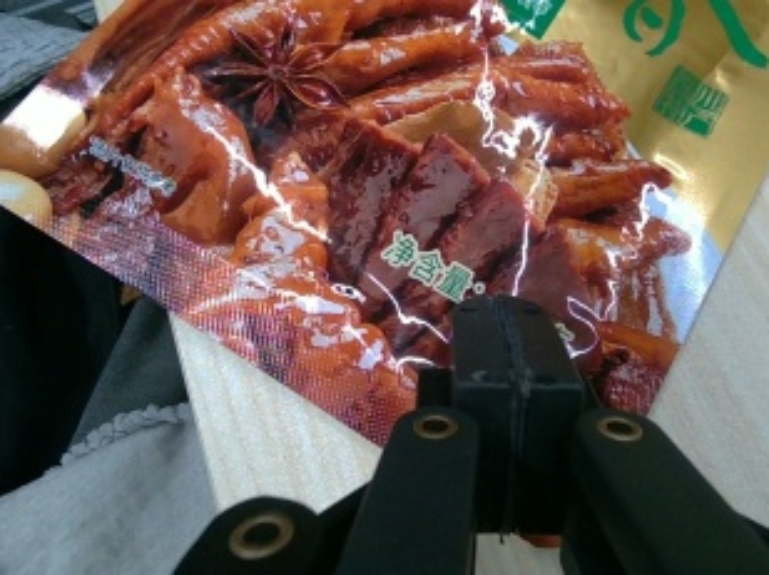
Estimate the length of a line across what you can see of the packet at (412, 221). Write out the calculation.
Actual size ~ 16.0 cm
Edge pixels: (28, 221), (717, 221)
Apparent size = 717 - 28 = 689 px
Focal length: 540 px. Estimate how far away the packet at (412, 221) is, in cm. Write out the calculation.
Distance = focal length * actual size / apparent size = 540 * 16.0 / 689 = 12.5 cm
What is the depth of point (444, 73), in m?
0.123
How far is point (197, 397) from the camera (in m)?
0.118
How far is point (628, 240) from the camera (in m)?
0.114
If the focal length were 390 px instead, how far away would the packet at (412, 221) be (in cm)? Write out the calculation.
Distance = focal length * actual size / apparent size = 390 * 16.0 / 689 = 9.1 cm
